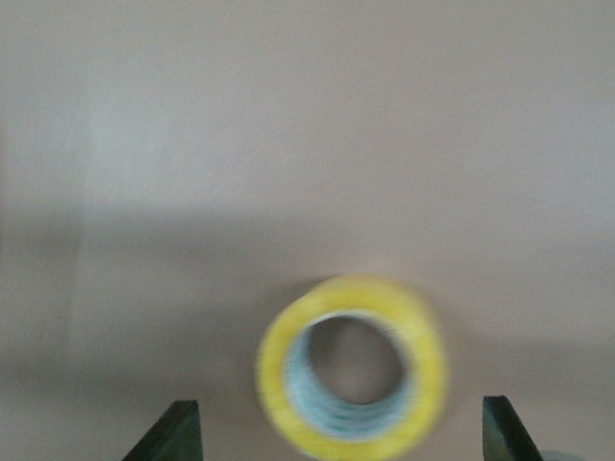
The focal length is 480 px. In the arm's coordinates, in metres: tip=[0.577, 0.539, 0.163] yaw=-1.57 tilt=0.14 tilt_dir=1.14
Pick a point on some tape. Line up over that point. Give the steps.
Tape: at (431, 375)
Where the gripper would land: (383, 316)
Offset right in the image ≈ 0.029 m
Offset up in the image ≈ -0.037 m
Image right, in the arm's axes = (cos(yaw), sin(yaw)) = (cos(-1.57), sin(-1.57)) = (0.001, -1.000)
Image up, in the arm's axes = (-sin(yaw), cos(yaw)) = (1.000, 0.001)
Move = offset right × image right + offset up × image up = 0.029 × (0.001, -1.000) + (-0.037) × (1.000, 0.001) = (-0.037, -0.029) m
Target = tip + move = (0.577, 0.539) + (-0.037, -0.029) = (0.540, 0.510) m
Distance to move = √((-0.037)² + (-0.029)²) = 0.047 m
Lined up before the move (within 0.02 m)? 0.047 ≥ 0.02, so no
